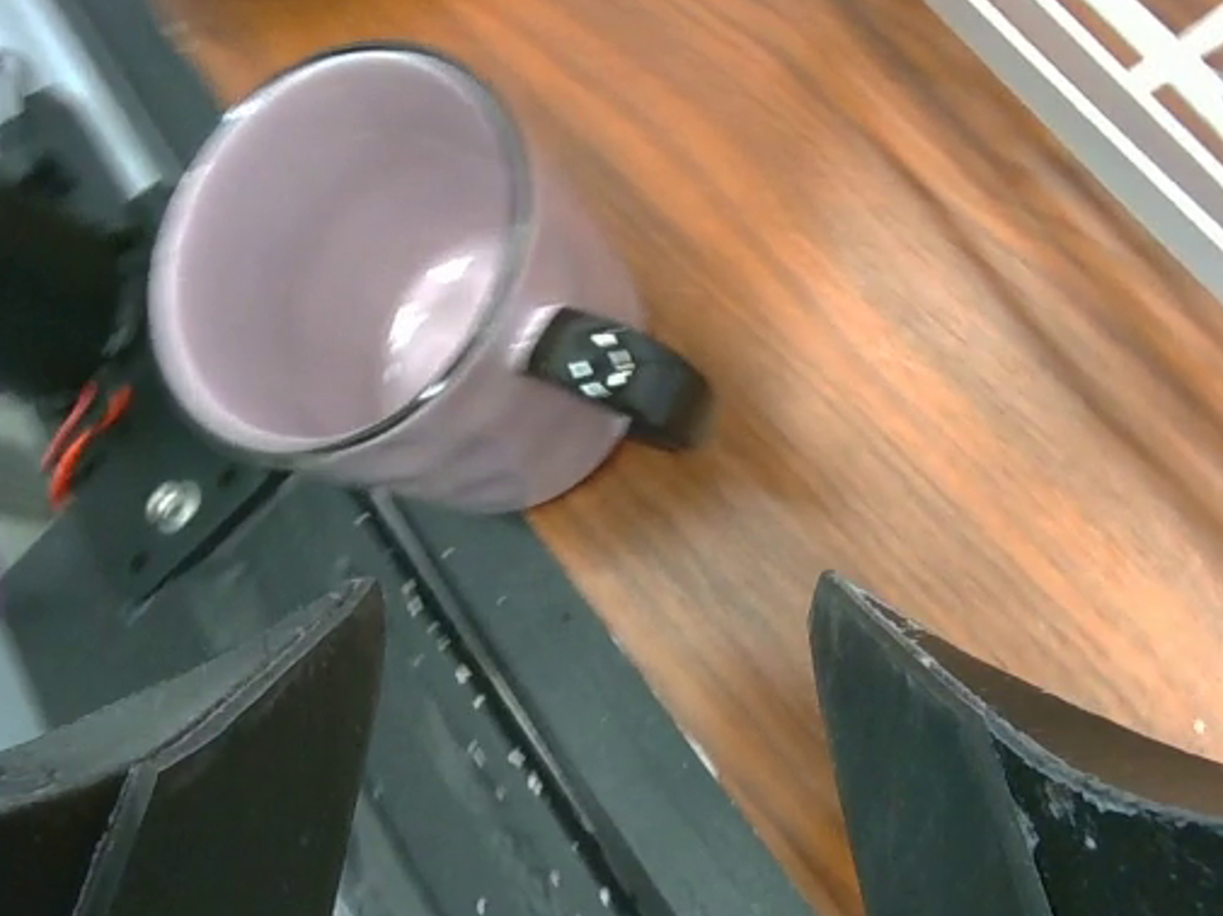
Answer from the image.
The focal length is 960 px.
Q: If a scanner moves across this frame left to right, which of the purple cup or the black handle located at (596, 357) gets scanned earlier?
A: the purple cup
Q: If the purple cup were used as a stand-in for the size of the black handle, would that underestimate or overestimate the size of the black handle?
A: overestimate
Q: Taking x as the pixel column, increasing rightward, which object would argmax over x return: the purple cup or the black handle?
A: the black handle
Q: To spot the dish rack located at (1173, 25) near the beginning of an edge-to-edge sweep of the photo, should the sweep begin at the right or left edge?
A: right
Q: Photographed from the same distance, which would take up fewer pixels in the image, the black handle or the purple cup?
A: the black handle
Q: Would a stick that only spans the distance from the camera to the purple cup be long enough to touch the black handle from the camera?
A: yes
